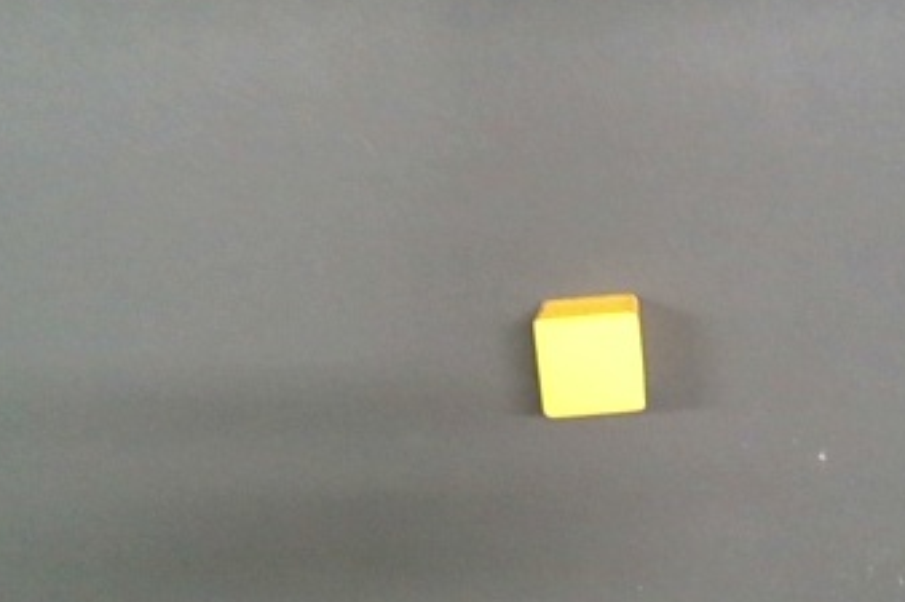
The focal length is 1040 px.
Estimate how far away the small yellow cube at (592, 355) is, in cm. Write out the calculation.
Physical size ≈ 5.1 cm
Endpoints: (536, 360), (640, 352)
Size in pixels = √((640 − 536)² + (360 − 352)²) = 104 px
Depth = focal length × physical size ÷ size in pixels = 1040 × 5.1 ÷ 104 = 51.0 cm
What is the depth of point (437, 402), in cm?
56.7
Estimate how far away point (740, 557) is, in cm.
58.2
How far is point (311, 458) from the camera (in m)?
0.575
